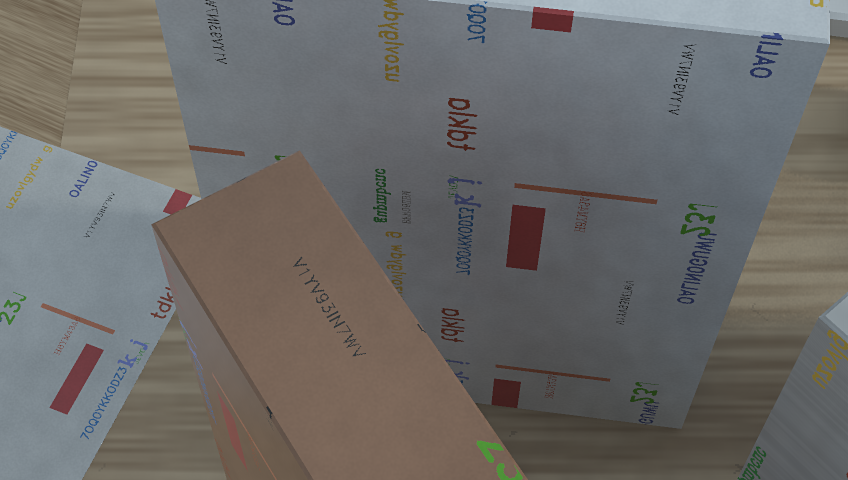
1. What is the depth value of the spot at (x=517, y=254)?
423 millimetres.
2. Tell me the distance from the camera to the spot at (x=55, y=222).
550 millimetres.
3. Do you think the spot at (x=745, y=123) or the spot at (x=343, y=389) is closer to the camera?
The spot at (x=343, y=389).
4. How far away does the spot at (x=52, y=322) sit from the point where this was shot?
529 millimetres.
